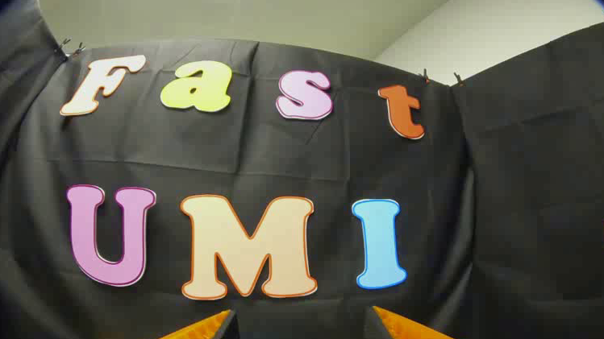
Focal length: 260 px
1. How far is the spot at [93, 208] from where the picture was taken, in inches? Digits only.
20.5
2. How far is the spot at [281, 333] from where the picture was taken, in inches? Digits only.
20.5
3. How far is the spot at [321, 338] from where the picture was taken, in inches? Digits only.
20.9
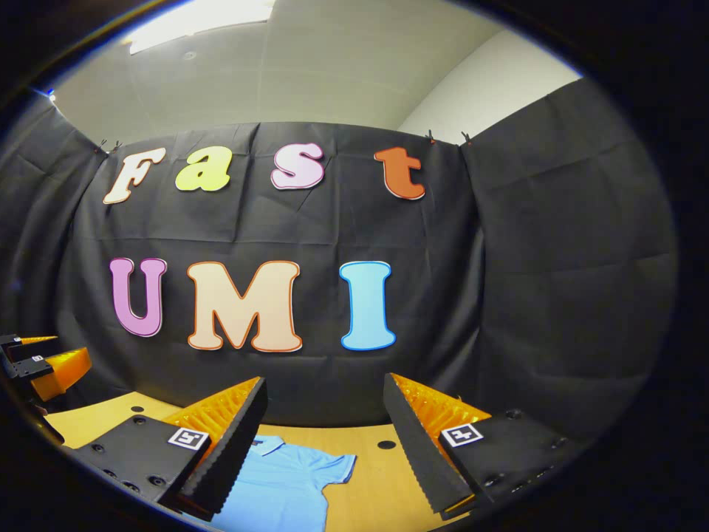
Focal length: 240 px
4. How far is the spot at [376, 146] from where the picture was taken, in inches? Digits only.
37.1
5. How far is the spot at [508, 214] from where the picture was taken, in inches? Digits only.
30.5
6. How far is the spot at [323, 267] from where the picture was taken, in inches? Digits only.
28.5
